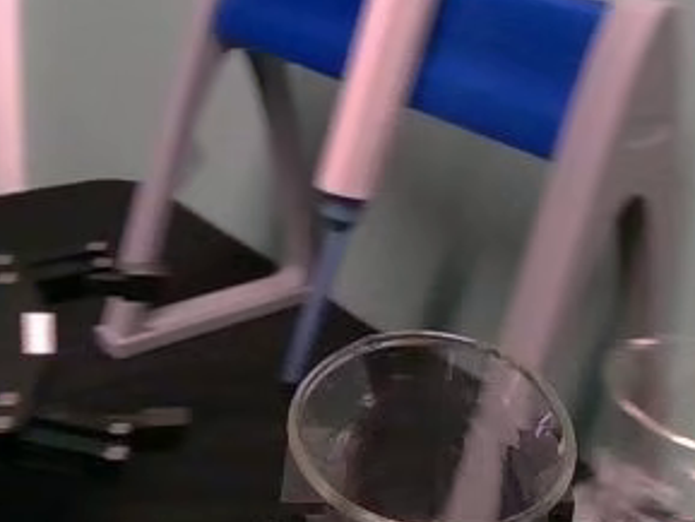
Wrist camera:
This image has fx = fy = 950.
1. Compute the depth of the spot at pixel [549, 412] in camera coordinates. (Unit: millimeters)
About 162 millimeters
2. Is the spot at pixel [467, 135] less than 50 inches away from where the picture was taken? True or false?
True
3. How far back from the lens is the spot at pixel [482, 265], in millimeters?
About 585 millimeters
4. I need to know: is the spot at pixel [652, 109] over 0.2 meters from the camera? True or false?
True
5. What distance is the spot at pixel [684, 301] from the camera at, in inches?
About 18.8 inches
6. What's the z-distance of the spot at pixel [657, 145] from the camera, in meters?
About 0.385 meters
